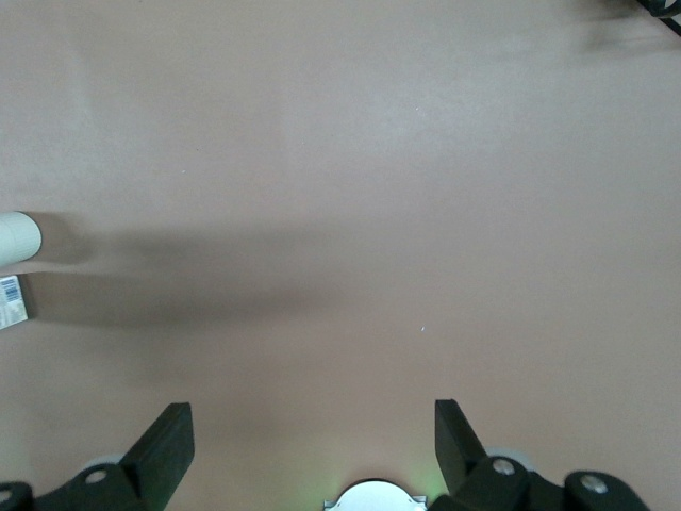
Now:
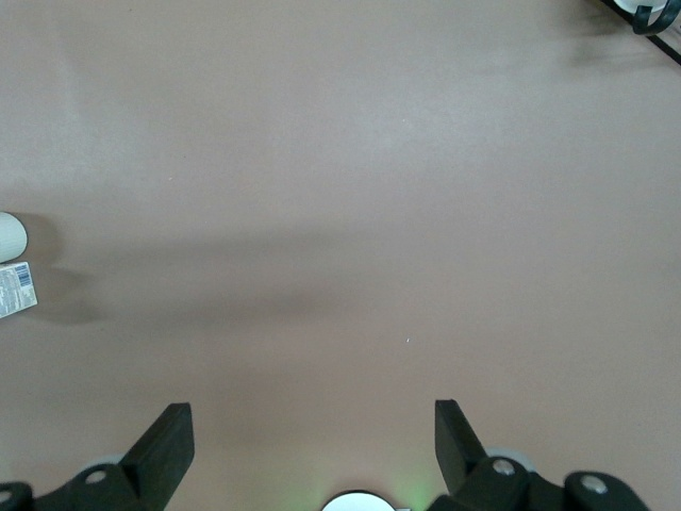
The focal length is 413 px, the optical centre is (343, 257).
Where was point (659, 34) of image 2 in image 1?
[674, 17]
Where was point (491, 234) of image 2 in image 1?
[504, 222]
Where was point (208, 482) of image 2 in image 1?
[224, 474]
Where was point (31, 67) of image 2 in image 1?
[41, 61]
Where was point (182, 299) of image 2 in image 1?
[197, 292]
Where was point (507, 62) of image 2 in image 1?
[520, 48]
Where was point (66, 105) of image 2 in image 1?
[77, 99]
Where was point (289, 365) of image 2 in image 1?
[305, 356]
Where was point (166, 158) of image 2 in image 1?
[179, 150]
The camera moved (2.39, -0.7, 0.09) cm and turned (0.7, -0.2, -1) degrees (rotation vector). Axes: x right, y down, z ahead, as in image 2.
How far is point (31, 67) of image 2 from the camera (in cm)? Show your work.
Match in image 1: (41, 61)
Lens distortion: small
Without the rotation = (41, 61) rotated by (-0.7, 0.2, 1) degrees = (48, 62)
Parallax in x = 48 − 31 = 17 px
Pixels from centre = 48 − 343 = -295 px
Depth = (focal length × move right − pixels from centre × move ahead) ÷ parallax = (413 × 2.39 − (-295) × 0.09) ÷ 17 = (987.07 − (-26.55)) ÷ 17 = 1013.62 ÷ 17 = 59.6 cm
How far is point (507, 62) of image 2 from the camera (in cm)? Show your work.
Match in image 1: (520, 48)
Lens distortion: small
Without the rotation = (520, 48) rotated by (-0.7, 0.2, 1) degrees = (524, 57)
Parallax in x = 524 − 507 = 17 px
Pixels from centre = 524 − 343 = 181 px
Depth = (focal length × move right − pixels from centre × move ahead) ÷ parallax = (413 × 2.39 − 181 × 0.09) ÷ 17 = (987.07 − 16.29) ÷ 17 = 970.78 ÷ 17 = 57.1 cm
